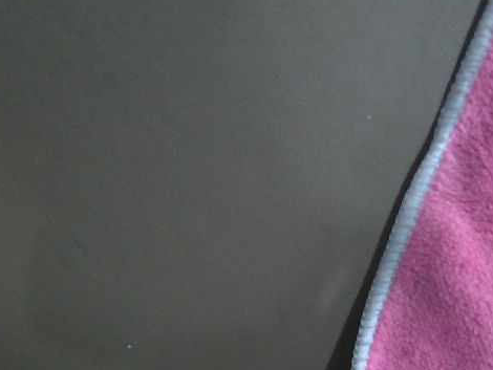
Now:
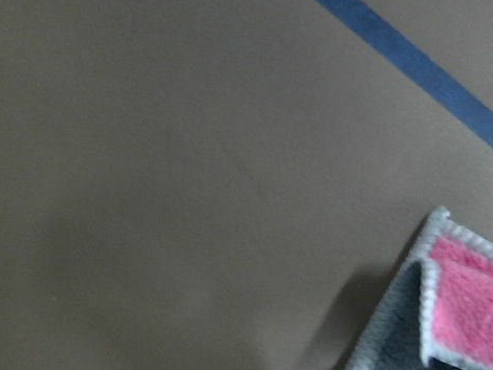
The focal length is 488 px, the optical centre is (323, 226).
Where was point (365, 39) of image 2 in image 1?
out of view
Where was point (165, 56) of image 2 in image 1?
out of view
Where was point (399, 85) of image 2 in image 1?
out of view
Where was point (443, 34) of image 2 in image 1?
out of view
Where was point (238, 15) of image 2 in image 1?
out of view
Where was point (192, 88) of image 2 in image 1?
out of view
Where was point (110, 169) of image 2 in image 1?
out of view
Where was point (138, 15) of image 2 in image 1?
out of view
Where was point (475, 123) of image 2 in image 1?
out of view
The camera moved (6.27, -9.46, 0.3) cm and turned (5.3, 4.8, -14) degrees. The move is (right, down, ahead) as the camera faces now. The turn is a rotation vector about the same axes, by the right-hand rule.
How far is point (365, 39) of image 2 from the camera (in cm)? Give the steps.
Match in image 1: out of view, so can't triangulate
Depth by eye: about 16.6 cm
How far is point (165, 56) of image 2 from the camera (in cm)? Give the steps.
Match in image 1: out of view, so can't triangulate
Depth by eye: about 15.8 cm
